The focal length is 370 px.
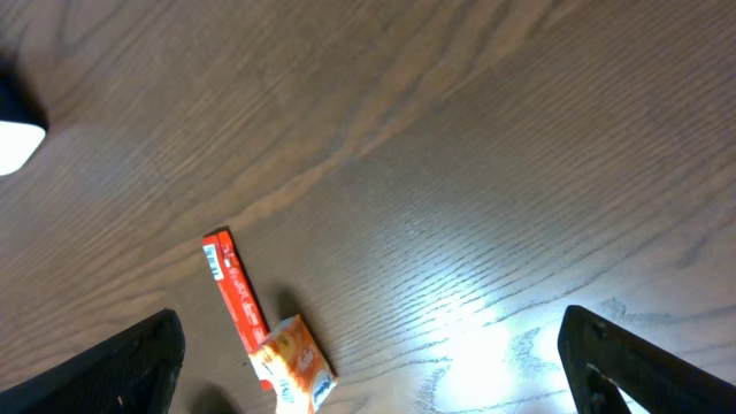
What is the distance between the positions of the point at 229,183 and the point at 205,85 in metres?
0.084

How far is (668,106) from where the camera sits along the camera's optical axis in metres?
0.225

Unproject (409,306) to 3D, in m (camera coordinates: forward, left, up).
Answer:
(0.304, -0.037, -0.082)

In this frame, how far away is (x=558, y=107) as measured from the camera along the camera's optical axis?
24.2 cm

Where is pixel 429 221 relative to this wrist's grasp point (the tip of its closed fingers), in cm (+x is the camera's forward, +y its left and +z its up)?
(18.8, -4.9, 2.3)

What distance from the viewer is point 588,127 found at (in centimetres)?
23.9

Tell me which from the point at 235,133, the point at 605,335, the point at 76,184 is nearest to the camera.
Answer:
the point at 605,335

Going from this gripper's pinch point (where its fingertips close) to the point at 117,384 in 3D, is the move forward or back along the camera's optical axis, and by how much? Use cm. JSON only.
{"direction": "back", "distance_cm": 2.3}

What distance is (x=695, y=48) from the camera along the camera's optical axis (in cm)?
21.5

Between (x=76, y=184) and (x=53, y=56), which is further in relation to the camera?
(x=76, y=184)

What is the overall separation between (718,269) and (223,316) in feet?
1.284

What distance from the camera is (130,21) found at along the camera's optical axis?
32.0 centimetres

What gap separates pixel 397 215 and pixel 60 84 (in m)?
0.351

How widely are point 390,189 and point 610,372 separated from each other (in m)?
0.217

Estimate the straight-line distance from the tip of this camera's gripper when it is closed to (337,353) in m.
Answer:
0.261

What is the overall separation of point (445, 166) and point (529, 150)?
0.057m

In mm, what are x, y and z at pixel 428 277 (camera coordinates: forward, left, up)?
(294, -50, -57)

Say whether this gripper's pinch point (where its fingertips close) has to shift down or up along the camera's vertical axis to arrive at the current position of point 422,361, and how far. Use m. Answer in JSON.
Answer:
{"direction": "down", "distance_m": 0.096}

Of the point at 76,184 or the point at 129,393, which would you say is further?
the point at 76,184

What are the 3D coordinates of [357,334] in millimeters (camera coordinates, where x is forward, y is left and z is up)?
(324, 7, -112)

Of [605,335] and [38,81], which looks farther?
[38,81]

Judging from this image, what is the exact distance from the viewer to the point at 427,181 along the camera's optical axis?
27.7 cm

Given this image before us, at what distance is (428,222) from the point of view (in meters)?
0.284

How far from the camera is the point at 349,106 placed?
0.920ft

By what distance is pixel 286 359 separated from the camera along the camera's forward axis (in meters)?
0.295

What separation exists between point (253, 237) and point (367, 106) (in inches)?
6.06

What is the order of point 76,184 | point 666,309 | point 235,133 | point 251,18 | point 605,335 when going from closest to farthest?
point 605,335 < point 666,309 < point 251,18 < point 235,133 < point 76,184
